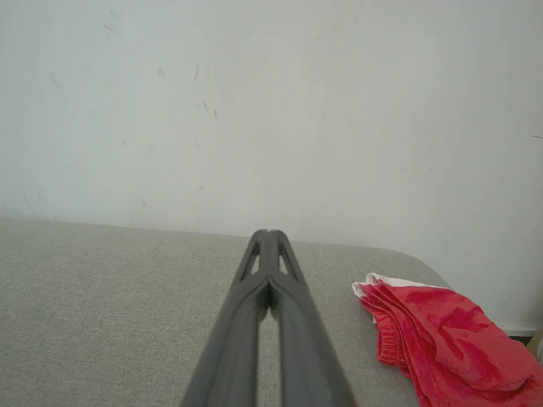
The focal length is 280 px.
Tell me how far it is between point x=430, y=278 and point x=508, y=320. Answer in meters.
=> around 0.505m
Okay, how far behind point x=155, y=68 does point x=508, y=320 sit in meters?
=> around 0.183m
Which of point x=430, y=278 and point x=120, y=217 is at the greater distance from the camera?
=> point x=120, y=217
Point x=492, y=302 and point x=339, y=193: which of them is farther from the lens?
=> point x=492, y=302
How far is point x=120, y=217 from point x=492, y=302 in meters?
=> around 0.937m
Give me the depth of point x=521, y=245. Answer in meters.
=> around 0.630m
